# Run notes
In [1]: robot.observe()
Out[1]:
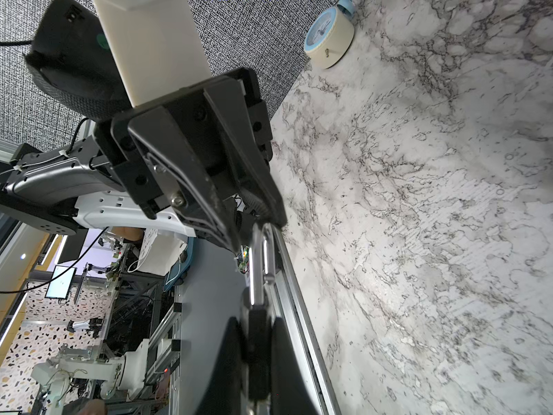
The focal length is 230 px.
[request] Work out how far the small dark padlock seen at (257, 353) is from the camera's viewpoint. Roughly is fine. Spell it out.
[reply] Eight centimetres
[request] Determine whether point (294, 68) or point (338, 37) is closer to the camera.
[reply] Point (338, 37)
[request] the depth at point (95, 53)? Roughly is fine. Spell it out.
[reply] Fifteen centimetres
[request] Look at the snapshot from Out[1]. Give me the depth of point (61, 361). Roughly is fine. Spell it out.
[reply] Seventy-three centimetres
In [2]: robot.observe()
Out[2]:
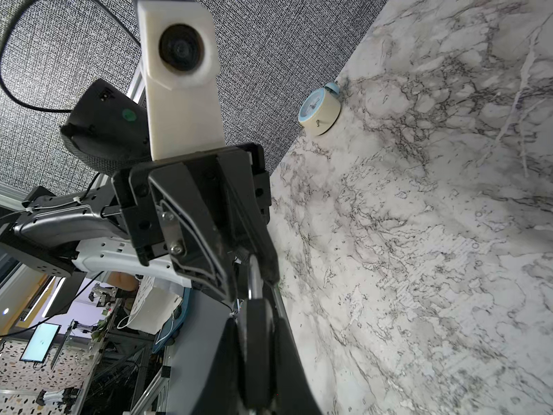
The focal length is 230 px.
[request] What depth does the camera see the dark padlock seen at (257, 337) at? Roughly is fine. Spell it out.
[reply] Seven centimetres
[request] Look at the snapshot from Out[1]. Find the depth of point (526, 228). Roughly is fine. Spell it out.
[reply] Twenty centimetres
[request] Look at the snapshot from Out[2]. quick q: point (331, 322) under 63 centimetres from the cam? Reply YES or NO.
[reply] YES
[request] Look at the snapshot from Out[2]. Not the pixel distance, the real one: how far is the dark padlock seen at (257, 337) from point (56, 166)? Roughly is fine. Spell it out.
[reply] Seventy-six centimetres
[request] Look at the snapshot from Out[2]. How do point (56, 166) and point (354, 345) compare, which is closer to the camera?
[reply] Point (354, 345)
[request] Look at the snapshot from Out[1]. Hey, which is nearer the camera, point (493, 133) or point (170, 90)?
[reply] Point (170, 90)
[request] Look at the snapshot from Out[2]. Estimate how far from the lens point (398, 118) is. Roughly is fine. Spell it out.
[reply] Thirty-seven centimetres
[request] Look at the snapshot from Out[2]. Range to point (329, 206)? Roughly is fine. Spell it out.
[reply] Forty-two centimetres
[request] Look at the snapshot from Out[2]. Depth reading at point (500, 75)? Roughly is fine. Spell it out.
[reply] Twenty-eight centimetres
